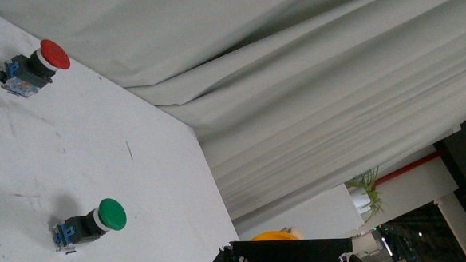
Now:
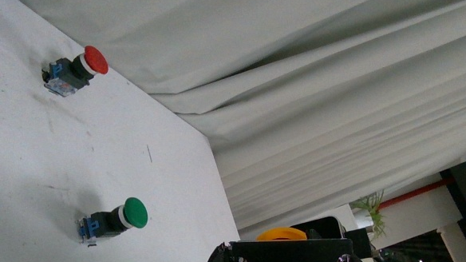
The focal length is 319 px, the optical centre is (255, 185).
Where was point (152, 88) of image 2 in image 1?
[126, 81]
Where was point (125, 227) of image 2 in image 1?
[103, 230]
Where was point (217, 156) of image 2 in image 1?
[204, 147]
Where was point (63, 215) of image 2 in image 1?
[35, 223]
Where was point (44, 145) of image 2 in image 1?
[6, 151]
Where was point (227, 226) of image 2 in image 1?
[220, 218]
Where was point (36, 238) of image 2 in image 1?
[4, 251]
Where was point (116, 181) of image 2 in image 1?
[93, 182]
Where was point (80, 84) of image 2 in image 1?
[41, 82]
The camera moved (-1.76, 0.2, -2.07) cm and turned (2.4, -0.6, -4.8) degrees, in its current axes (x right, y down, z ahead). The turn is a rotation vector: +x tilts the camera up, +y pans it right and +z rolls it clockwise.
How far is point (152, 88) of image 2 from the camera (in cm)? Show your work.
In image 1: (126, 81)
Lens distortion: small
With the camera's turn undone = (126, 81) rotated by (-2.4, 0.6, 4.8) degrees = (140, 86)
Parallax in x = 140 - 152 = -12 px
Pixels from centre = 140 - 255 = -115 px
Depth = (focal length · move right - pixels from centre · move ahead) / parallax = (319 · (-1.76) - (-115) · (-2.07)) / (-12) = (-561.44 - 238.05) / (-12) = -799.49 / (-12) = 66.6 cm
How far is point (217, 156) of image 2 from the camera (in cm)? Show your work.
In image 1: (204, 147)
Lens distortion: small
With the camera's turn undone = (204, 147) rotated by (-2.4, 0.6, 4.8) degrees = (210, 157)
Parallax in x = 210 - 217 = -7 px, too small to triangulate
Depth by eye ≈ 102.0 cm
